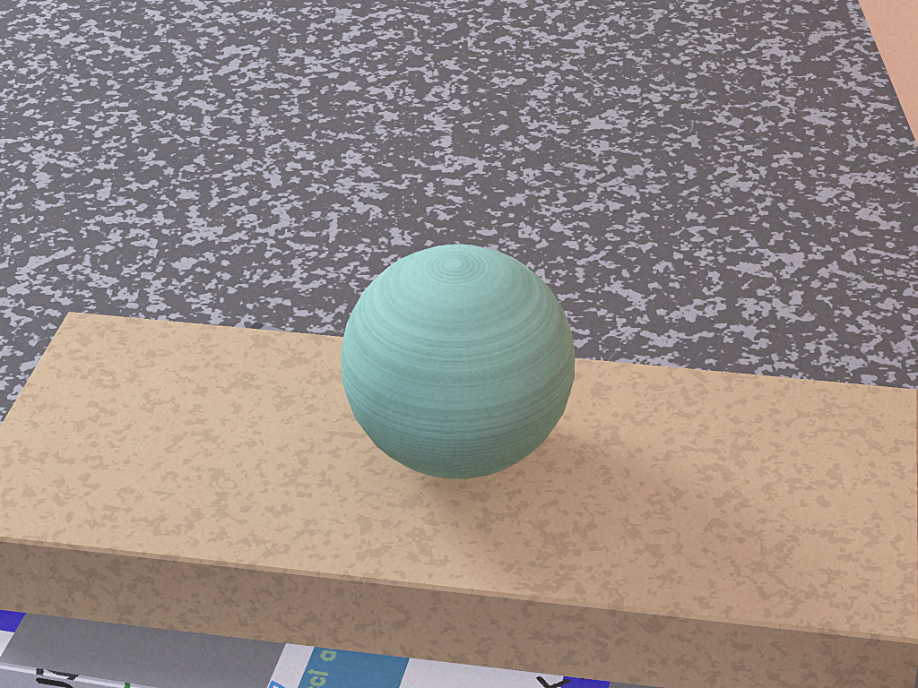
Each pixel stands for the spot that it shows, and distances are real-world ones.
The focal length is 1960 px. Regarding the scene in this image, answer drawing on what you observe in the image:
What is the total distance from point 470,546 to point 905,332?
271mm

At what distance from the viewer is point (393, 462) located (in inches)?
18.59

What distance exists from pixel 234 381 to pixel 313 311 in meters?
0.187

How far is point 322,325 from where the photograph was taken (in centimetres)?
67.8

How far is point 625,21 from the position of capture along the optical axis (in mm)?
860

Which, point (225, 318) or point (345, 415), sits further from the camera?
point (225, 318)

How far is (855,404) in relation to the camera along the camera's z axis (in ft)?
1.597

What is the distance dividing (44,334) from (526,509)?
0.901 feet

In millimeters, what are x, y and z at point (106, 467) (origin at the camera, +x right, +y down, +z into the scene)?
(-85, 30, 473)

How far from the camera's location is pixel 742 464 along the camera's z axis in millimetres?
469

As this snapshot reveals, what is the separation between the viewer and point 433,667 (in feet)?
1.475

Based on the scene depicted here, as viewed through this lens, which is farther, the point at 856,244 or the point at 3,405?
the point at 856,244

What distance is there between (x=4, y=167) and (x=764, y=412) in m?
0.390

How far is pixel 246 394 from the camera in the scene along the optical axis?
495 mm

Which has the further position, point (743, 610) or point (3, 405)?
point (3, 405)

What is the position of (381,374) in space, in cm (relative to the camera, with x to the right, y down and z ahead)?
(-1.7, 0.7, 43.8)

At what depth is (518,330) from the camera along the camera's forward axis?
1.430 ft
